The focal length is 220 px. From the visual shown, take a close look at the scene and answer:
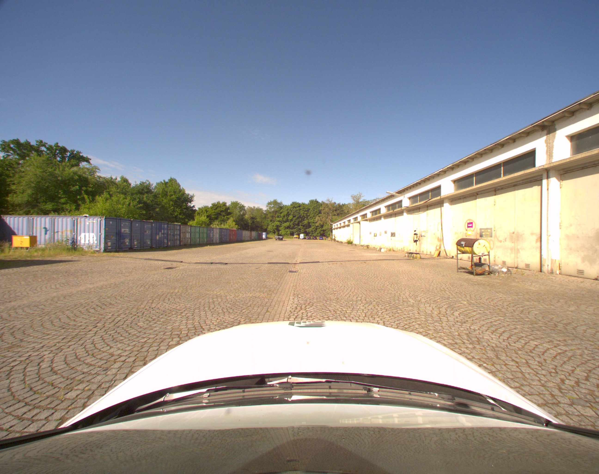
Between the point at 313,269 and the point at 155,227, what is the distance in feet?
60.3

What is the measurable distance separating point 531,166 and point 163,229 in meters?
27.3

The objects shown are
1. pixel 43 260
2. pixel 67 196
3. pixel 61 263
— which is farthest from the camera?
pixel 67 196

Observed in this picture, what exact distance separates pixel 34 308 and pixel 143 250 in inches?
677

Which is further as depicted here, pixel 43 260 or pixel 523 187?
pixel 43 260

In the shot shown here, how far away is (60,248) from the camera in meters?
14.7

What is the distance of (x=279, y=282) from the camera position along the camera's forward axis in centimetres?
761

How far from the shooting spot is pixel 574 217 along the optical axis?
7578 mm

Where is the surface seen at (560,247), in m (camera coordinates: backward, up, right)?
(-7.95, -0.40, 9.13)

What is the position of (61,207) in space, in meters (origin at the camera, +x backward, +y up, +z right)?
(-32.23, 4.06, -34.83)

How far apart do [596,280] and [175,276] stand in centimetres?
1390

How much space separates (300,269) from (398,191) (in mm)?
14386

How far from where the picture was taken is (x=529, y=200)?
9.11 metres

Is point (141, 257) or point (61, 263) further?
point (141, 257)

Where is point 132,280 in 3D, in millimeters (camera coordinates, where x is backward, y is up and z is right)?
(-7644, -1522, -5832)

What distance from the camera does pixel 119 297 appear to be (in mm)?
5367

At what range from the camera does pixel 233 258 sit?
48.9 feet

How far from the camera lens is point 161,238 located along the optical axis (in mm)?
22430

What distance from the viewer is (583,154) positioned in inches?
275

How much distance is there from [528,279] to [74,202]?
52010 mm

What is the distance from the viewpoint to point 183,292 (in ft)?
19.6

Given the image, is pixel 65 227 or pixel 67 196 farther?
pixel 67 196

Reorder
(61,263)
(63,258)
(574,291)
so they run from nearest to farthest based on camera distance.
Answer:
(574,291), (61,263), (63,258)
